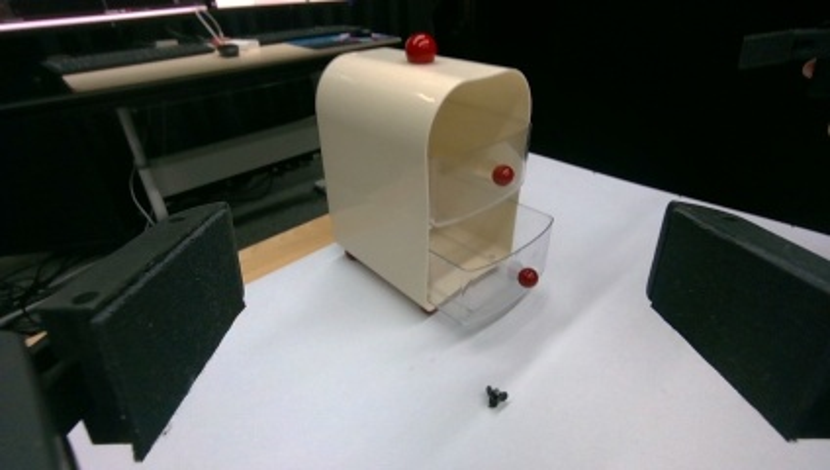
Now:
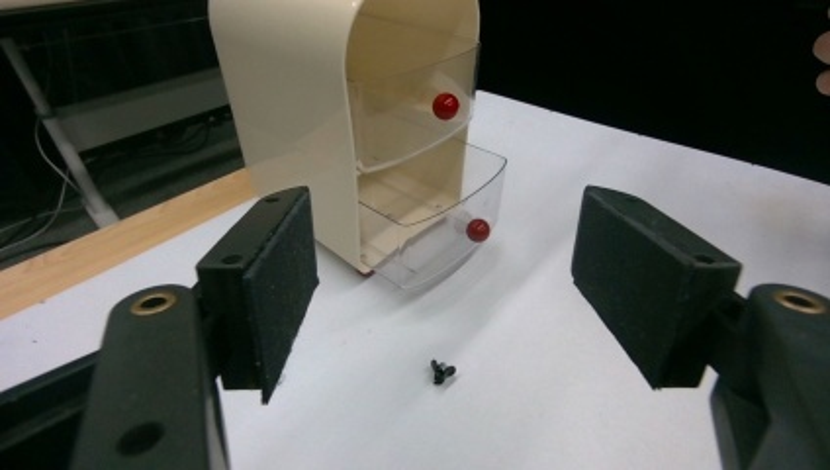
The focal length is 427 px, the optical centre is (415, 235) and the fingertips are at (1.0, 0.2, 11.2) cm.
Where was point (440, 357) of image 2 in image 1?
[494, 384]
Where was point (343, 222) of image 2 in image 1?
[414, 266]
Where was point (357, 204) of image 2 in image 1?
[427, 252]
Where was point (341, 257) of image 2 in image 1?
[409, 297]
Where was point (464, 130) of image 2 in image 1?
[517, 192]
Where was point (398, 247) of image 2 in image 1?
[460, 288]
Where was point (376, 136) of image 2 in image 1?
[446, 197]
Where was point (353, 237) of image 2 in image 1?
[422, 280]
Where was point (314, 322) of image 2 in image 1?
[385, 350]
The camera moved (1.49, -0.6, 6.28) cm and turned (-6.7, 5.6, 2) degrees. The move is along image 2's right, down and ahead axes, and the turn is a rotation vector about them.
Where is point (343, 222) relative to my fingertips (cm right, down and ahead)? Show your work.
Same point in image 1: (414, 266)
Lens distortion: small
Corrected for the turn = (414, 266) rotated by (6.7, -5.6, -2) degrees = (372, 217)
Shift in x = 372 - 343 = 29 px
Pixels from centre = 372 - 415 = -43 px
Depth = (focal length · move right - pixels from centre · move ahead) / shift = (427 · 1.49 - (-43) · 6.28) / 29 = (636.23 - (-270.04)) / 29 = 906.27 / 29 = 31.3 cm
Right of the camera = (x - centre x) · depth / focal length = (343 - 415) · 31.3 / 427 = -5.3 cm
Down from the camera = (y - centre y) · depth / focal length = (222 - 235) · 31.3 / 427 = -1.0 cm
From the fingertips = (right, down, depth) - fingertips = (-5.3, -1.0, 31.3) - (1.0, 0.2, 11.2) = (-6.3, -1.2, 20.1) cm
Would the fingertips close on that exact spot? no
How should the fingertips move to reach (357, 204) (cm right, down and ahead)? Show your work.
Same point in image 1: (427, 252)
Lens distortion: small
Corrected for the turn = (427, 252) rotated by (6.7, -5.6, -2) degrees = (385, 202)
Shift in x = 385 - 357 = 28 px
Pixels from centre = 385 - 415 = -30 px
Depth = (focal length · move right - pixels from centre · move ahead) / shift = (427 · 1.49 - (-30) · 6.28) / 28 = (636.23 - (-188.4)) / 28 = 824.63 / 28 = 29.5 cm
Right of the camera = (x - centre x) · depth / focal length = (357 - 415) · 29.5 / 427 = -4.0 cm
Down from the camera = (y - centre y) · depth / focal length = (204 - 235) · 29.5 / 427 = -2.1 cm
From the fingertips = (right, down, depth) - fingertips = (-4.0, -2.1, 29.5) - (1.0, 0.2, 11.2) = (-5.0, -2.3, 18.3) cm
Would the fingertips close on that exact spot? no
